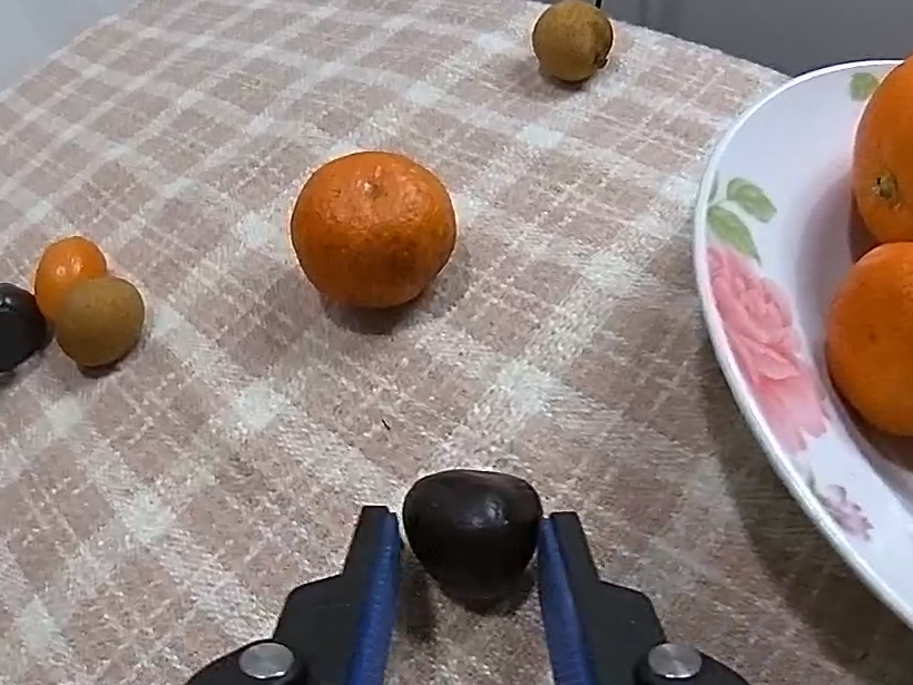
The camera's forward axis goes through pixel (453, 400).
in camera coordinates (x forward, y left, z up), what is the position of the tangerine? use inches.
Answer:
[5.9, 0.8, 1.2]
